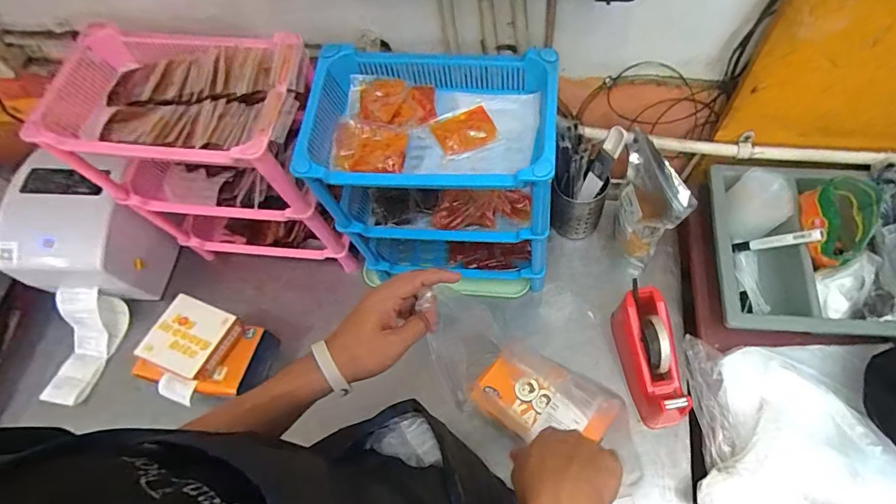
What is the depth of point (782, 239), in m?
0.728
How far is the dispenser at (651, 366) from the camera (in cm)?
72.4
